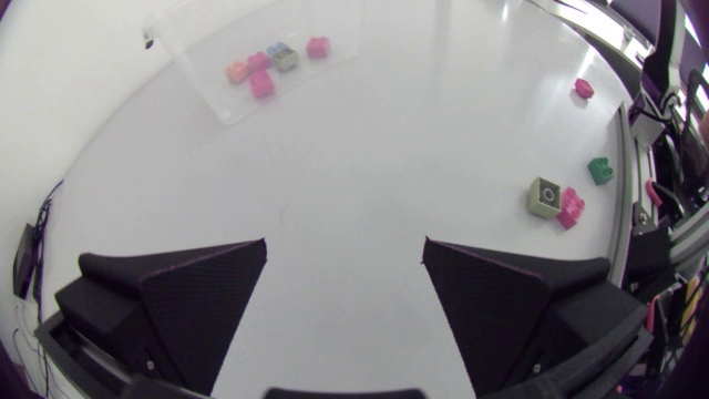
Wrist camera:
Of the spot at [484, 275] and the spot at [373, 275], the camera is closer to the spot at [484, 275].
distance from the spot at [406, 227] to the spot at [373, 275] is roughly five centimetres
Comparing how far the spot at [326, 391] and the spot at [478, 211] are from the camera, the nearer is the spot at [326, 391].
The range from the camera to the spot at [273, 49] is twenty-six centimetres.
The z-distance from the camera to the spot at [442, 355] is fifteen centimetres.
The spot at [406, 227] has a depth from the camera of twenty-one centimetres.
